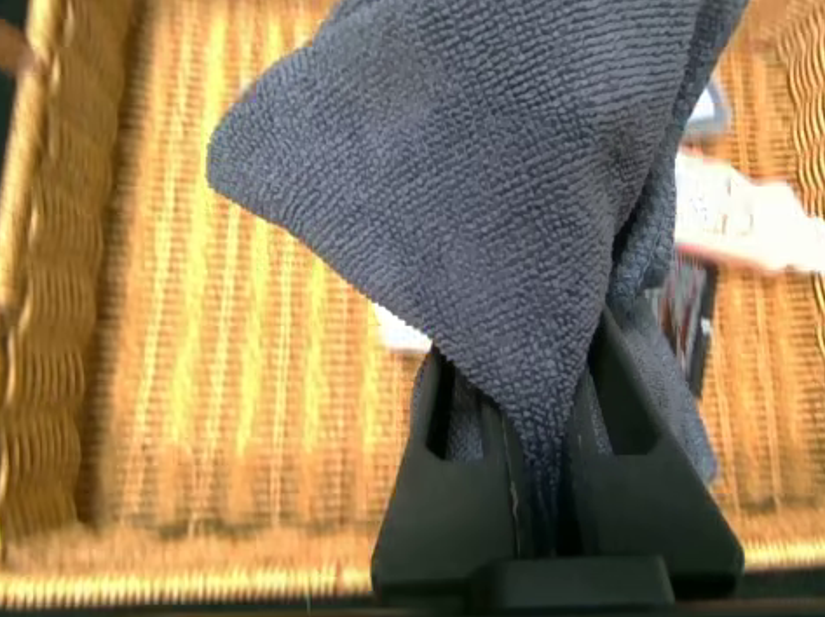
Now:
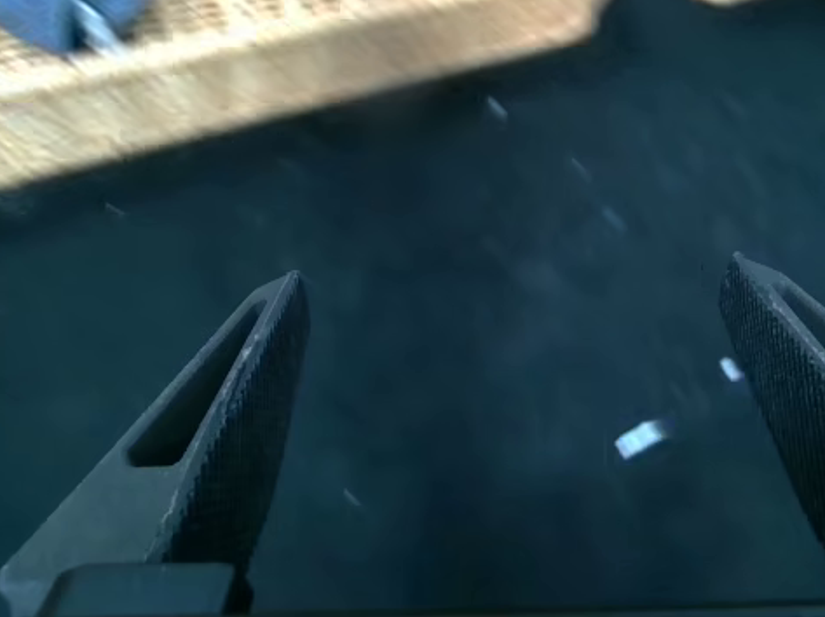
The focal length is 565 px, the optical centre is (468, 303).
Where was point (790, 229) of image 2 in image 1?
out of view
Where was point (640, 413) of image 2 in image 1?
out of view
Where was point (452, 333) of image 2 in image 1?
out of view
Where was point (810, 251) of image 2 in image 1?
out of view
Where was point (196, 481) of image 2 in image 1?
on the gripper
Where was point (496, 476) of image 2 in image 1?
out of view
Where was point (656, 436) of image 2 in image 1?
out of view
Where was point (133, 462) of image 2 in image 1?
on the gripper
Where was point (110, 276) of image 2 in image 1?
out of view
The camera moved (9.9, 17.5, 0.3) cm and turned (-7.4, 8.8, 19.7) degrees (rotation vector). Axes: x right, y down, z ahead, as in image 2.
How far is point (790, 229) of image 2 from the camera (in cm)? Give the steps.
Match in image 1: out of view, so can't triangulate
Depth by eye ≈ 35.2 cm
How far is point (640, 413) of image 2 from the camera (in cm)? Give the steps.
Match in image 1: out of view, so can't triangulate
Depth by eye ≈ 30.6 cm
